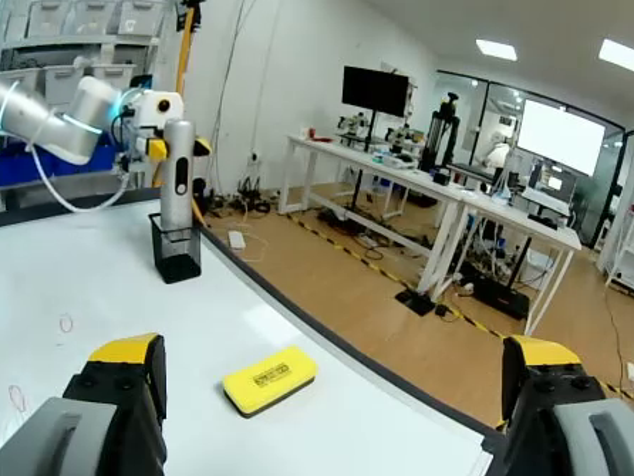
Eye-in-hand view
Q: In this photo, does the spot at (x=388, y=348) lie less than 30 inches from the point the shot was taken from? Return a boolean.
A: false
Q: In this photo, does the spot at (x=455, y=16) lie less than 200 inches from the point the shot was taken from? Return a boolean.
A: true
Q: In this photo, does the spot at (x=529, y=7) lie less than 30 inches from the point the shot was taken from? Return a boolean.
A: false
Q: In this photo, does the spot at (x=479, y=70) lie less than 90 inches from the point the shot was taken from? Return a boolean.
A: false
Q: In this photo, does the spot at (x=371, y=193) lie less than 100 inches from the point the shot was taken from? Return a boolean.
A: false
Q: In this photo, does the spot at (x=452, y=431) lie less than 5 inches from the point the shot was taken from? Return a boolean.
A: false
